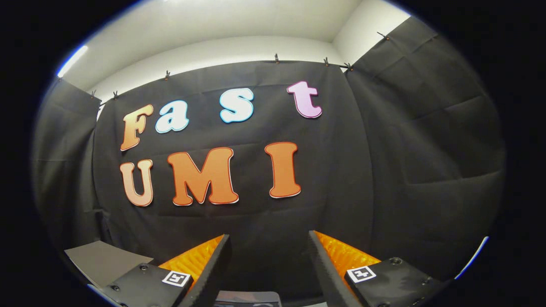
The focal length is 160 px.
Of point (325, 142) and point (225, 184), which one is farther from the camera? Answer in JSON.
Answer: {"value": "point (325, 142)"}
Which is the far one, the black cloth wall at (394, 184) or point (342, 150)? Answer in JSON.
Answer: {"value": "point (342, 150)"}
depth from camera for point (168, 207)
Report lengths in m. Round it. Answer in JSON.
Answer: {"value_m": 0.72}
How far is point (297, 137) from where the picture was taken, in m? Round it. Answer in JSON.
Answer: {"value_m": 0.90}
